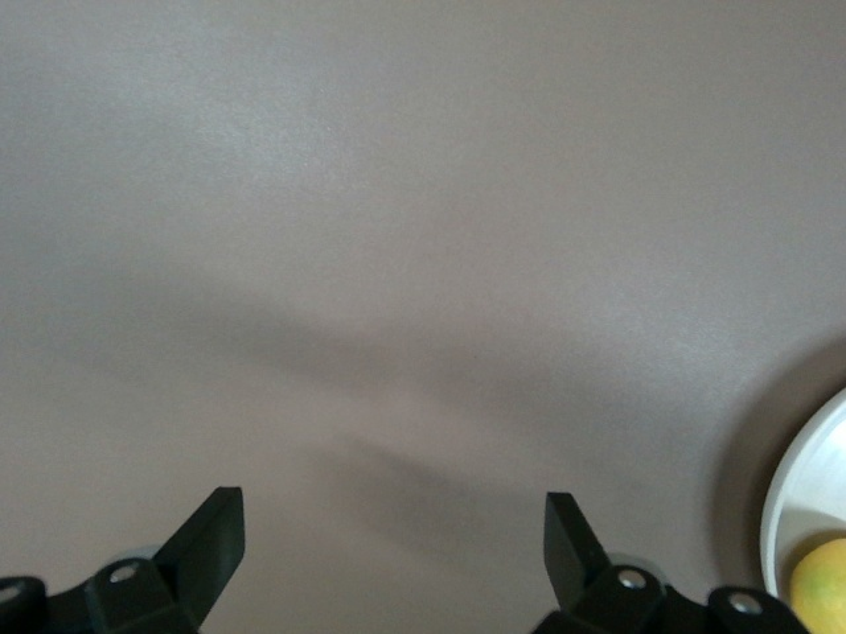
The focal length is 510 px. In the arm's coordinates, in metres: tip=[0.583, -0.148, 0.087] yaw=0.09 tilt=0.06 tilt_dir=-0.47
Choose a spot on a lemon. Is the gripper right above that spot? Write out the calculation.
Lemon: at (817, 581)
Going straight down, the gripper lands at: (397, 424)
Gap right in the image ~ 0.197 m
Gap up in the image ~ -0.075 m
Image right, in the arm's axes = (cos(yaw), sin(yaw)) = (cos(0.09), sin(0.09)) = (0.996, 0.090)
Image up, in the arm's axes = (-sin(yaw), cos(yaw)) = (-0.090, 0.996)
Move = gap right * image right + gap up * image up = 0.197 * (0.996, 0.090) + (-0.075) * (-0.090, 0.996) = (0.203, -0.057) m
Target = tip + move = (0.583, -0.148) + (0.203, -0.057) = (0.786, -0.205) m
Distance to move = sqrt(0.203**2 + (-0.057)**2) = 0.211 m
Lined up (within 0.02 m)? 0.211 >= 0.02, so no
